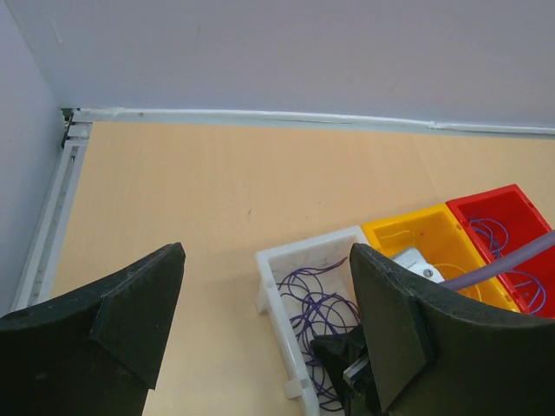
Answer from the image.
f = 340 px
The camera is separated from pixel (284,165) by 49.8 centimetres.
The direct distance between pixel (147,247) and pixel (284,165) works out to 22.1 centimetres.
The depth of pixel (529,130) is 63.8 centimetres.
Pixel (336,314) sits 38.4 centimetres from the camera.
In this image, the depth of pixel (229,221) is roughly 43.3 centimetres.
